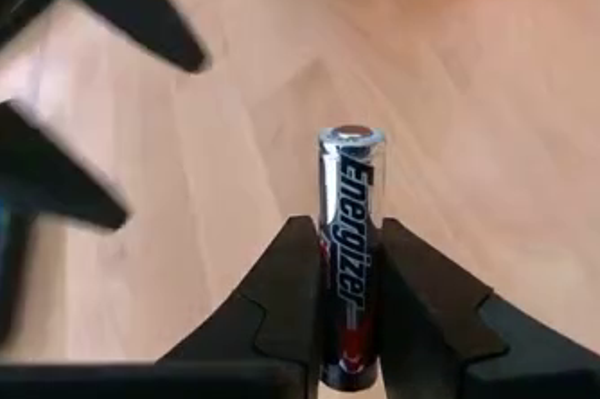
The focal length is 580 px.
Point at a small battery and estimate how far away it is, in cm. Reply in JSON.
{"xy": [352, 144], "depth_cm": 8.3}
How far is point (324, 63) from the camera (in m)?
0.284
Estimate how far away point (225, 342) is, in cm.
6.0
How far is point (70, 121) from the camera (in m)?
0.404
